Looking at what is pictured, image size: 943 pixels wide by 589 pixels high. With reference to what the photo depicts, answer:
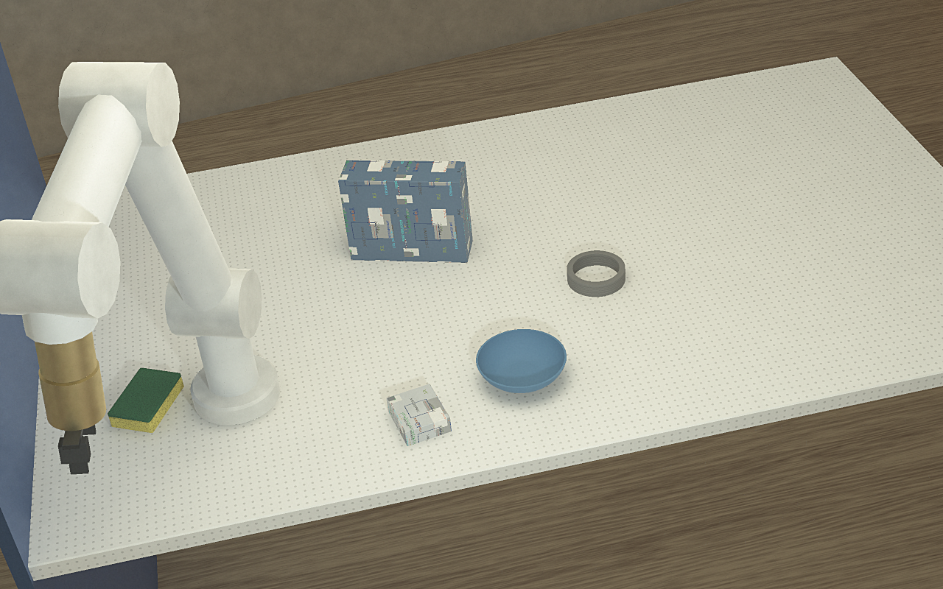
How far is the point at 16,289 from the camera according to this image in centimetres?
137.1

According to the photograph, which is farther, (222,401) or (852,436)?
(852,436)

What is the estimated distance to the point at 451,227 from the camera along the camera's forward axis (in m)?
2.23

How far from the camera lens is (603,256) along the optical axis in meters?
2.22

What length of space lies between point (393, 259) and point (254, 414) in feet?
1.39

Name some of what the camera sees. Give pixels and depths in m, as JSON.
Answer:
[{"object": "bowl", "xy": [521, 360], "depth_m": 2.053}]

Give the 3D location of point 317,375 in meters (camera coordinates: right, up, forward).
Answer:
(-0.235, -0.125, 2.068)

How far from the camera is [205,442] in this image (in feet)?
6.46

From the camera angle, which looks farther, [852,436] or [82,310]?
[852,436]

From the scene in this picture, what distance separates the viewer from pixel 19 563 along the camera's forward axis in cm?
178.2

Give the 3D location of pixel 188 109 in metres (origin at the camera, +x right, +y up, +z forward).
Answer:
(-0.954, 0.624, 4.543)

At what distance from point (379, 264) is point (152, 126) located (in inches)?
30.12

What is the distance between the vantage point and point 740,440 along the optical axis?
3163 millimetres

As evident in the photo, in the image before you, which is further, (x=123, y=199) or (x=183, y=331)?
(x=123, y=199)

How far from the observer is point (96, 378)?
147.6cm

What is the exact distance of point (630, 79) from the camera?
4560mm

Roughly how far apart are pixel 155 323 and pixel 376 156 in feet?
1.91

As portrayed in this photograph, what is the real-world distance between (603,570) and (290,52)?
2358 millimetres
